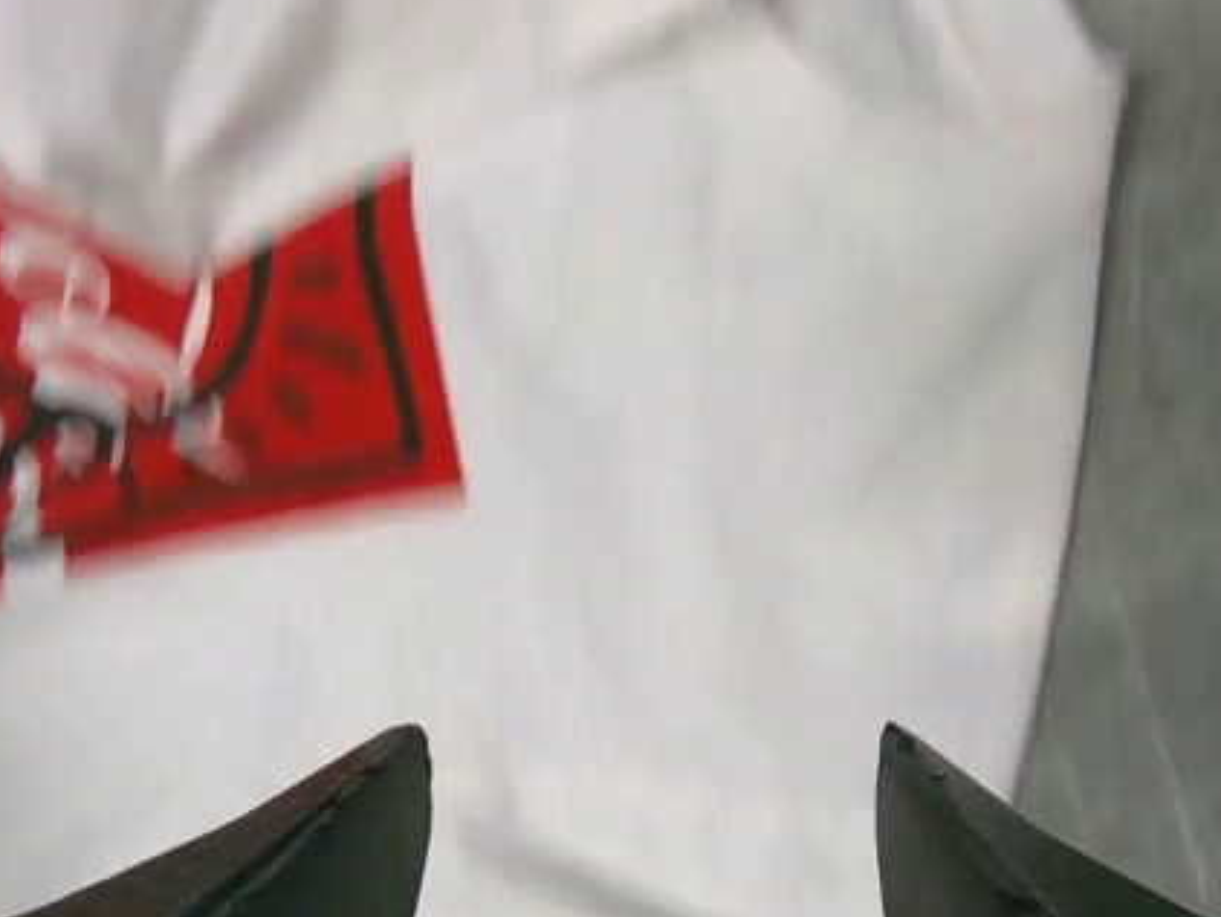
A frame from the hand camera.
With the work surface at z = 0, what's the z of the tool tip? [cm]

14.7 cm.

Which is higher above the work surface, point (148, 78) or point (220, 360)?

Point (148, 78).

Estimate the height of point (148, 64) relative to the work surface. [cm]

2.7 cm.

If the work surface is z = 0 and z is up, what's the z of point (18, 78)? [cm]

4.4 cm.

